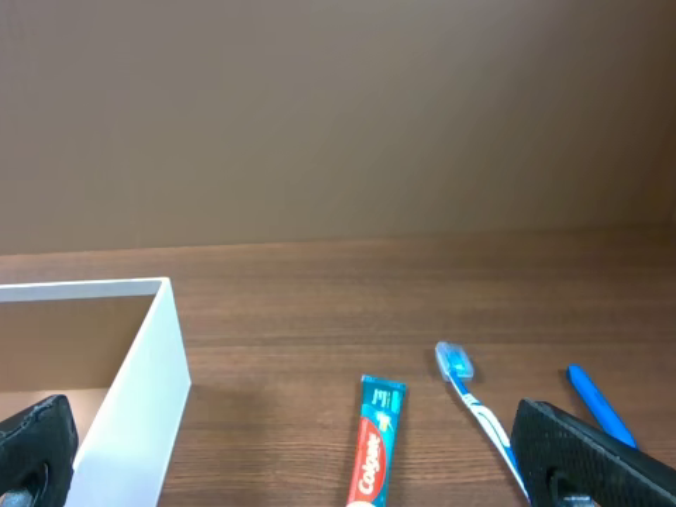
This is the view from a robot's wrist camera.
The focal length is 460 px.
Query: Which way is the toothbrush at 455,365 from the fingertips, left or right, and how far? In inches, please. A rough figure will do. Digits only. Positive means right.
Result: 5
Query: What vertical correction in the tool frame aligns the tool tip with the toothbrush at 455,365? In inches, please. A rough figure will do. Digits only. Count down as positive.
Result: 7
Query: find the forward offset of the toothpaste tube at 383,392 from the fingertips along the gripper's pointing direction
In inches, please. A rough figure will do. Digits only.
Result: 8
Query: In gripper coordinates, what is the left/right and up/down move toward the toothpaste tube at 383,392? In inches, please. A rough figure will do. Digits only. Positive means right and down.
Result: 2, 7
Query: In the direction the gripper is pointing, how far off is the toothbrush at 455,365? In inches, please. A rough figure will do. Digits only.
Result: 9
